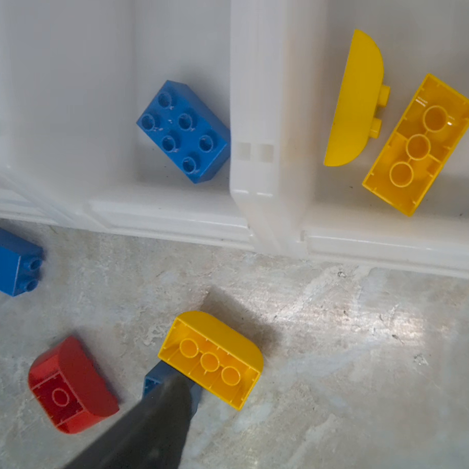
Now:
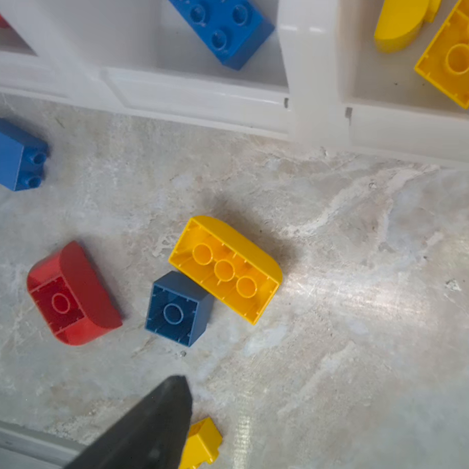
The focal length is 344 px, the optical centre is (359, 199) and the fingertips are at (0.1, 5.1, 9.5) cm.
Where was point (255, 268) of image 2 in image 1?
[237, 359]
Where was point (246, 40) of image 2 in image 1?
[213, 162]
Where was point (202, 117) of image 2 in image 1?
[177, 234]
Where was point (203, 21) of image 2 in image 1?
[174, 148]
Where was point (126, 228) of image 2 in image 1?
[118, 320]
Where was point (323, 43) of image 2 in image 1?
[270, 201]
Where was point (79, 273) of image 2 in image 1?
[77, 368]
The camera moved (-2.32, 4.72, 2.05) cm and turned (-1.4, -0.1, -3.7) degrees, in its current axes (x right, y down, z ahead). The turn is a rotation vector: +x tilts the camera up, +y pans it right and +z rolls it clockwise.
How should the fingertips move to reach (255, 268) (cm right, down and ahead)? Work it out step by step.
In image 1: (237, 359)
Lens distortion: small, but non-square pixels can throw off triangulation
Depth by eye: about 19.9 cm
Right of the camera: about -6.0 cm
Down from the camera: about 3.7 cm
From the fingertips = (right, down, depth) - fingertips = (-6.0, 3.7, 19.9) - (0.1, 5.1, 9.5) = (-6.1, -1.4, 10.4) cm
Between the fingers? no
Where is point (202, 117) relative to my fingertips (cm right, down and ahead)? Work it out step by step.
In image 1: (177, 234)
Lens distortion: small, but non-square pixels can throw off triangulation
Depth by eye: about 17.6 cm
Right of the camera: about -8.0 cm
Down from the camera: about -3.9 cm
From the fingertips = (right, down, depth) - fingertips = (-8.0, -3.9, 17.6) - (0.1, 5.1, 9.5) = (-8.1, -9.0, 8.1) cm
Between the fingers? no
